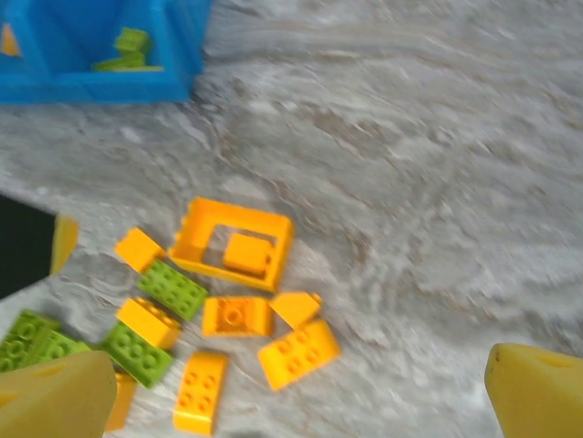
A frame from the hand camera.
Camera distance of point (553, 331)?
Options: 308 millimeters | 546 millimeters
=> 308 millimeters
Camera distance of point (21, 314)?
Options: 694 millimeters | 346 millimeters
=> 346 millimeters
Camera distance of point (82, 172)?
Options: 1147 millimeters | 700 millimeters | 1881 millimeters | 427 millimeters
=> 427 millimeters
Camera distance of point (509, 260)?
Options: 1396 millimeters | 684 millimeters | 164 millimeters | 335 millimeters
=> 335 millimeters
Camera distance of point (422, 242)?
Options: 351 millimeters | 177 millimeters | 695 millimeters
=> 351 millimeters
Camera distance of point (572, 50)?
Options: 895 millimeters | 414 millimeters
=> 414 millimeters
